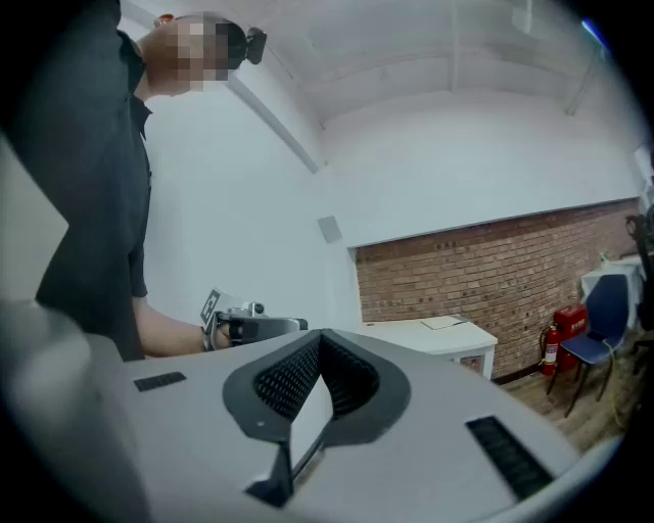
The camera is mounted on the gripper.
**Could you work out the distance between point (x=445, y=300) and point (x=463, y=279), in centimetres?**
Approx. 23.2 centimetres.

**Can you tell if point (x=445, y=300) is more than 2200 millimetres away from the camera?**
No.

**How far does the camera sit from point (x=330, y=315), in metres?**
Approx. 1.193 metres.

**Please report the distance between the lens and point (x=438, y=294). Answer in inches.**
Approx. 42.0 inches.

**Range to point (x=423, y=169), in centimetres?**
Approx. 111.3 centimetres.

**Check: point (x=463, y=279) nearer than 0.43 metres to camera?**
No.

